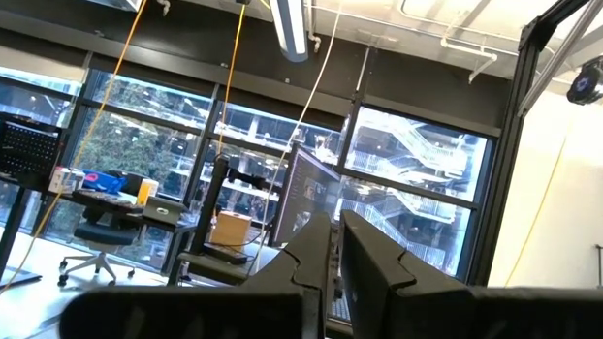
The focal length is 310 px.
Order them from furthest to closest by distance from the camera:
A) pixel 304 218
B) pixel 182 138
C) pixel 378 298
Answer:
1. pixel 182 138
2. pixel 304 218
3. pixel 378 298

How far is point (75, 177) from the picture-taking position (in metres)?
2.052

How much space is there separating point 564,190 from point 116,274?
4.381 m

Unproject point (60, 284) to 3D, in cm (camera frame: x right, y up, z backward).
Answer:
(-195.4, -93.2, -254.0)

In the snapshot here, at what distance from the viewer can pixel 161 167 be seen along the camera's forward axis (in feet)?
11.192

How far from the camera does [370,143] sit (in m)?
3.374

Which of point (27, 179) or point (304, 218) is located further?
point (27, 179)

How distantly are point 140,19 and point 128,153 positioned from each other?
1459 millimetres

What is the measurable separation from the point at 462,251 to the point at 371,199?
1118 millimetres

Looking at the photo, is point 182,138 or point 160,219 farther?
point 182,138

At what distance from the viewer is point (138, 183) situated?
8.650 ft

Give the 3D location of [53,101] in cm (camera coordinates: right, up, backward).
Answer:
(-269.3, 74.3, -342.0)

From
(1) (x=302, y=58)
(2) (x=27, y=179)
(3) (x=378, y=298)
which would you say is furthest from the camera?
(1) (x=302, y=58)

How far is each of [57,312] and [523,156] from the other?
13.472 feet

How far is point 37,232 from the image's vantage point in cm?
309.6

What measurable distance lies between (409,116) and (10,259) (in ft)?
12.685

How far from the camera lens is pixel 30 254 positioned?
9.583 ft

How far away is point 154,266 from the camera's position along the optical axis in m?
3.328

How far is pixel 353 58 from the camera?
330.9 centimetres

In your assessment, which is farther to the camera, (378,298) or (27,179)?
(27,179)

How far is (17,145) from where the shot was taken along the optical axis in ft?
6.081

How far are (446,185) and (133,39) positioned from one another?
3721 mm

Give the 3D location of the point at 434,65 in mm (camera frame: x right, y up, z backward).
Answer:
(1395, 1091, -3255)
